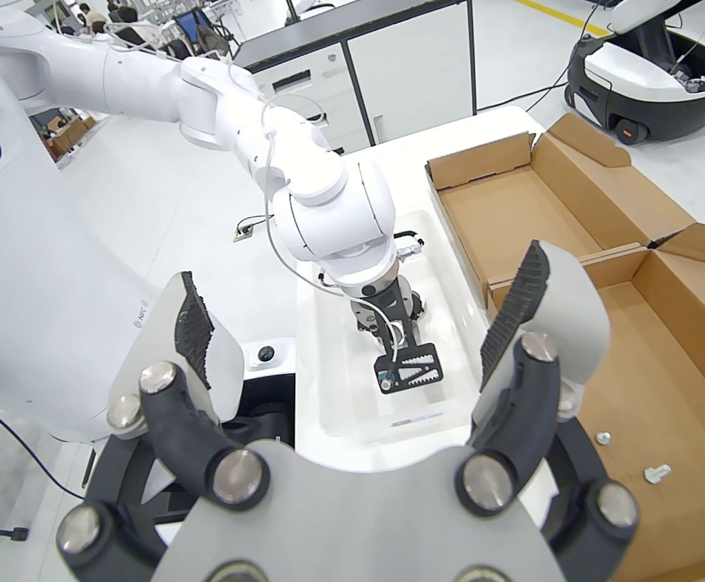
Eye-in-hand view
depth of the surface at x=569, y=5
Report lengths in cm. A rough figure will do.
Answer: 254 cm.
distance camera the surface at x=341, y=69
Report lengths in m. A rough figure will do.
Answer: 0.89 m.
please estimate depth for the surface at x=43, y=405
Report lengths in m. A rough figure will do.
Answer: 0.37 m.
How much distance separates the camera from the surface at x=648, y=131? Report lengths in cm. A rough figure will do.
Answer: 138 cm.
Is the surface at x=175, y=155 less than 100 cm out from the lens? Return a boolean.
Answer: False
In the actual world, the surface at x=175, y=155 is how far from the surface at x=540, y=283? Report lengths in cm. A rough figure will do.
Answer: 354 cm.
